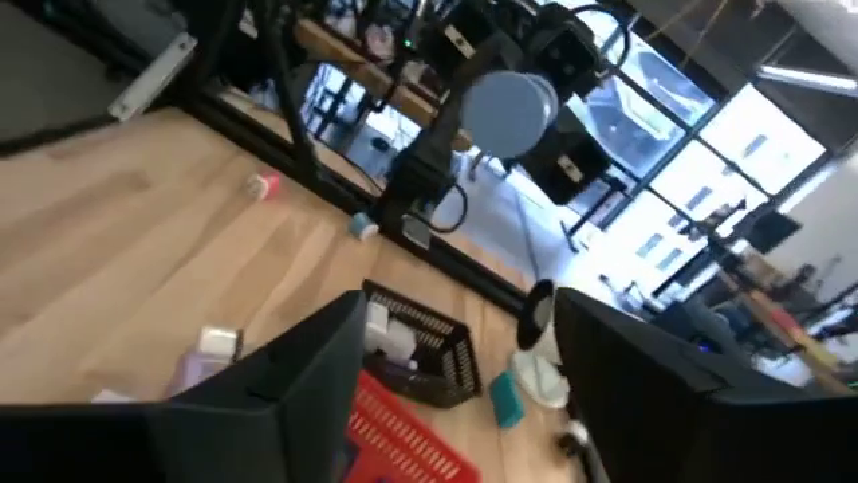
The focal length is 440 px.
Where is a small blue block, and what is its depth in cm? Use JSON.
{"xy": [504, 396], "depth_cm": 55.0}
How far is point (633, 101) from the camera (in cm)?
414.1
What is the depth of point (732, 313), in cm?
351.1
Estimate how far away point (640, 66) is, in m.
3.983
